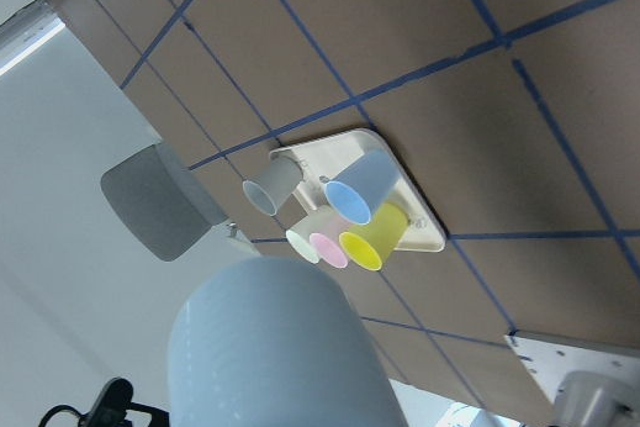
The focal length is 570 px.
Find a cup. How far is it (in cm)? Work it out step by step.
Pixel: (361, 188)
Opposite edges: (338, 211), (391, 158)
Span in pixels = √((391 − 338)² + (211 − 158)²) = 75 px
Physical span ≈ 10.2 cm
Distance from the camera = focal length × physical span ÷ span in pixels = 570 × 10.2 ÷ 75 = 77.5 cm
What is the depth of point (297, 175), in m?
0.979
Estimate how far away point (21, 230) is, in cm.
229.1
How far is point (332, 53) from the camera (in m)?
0.707
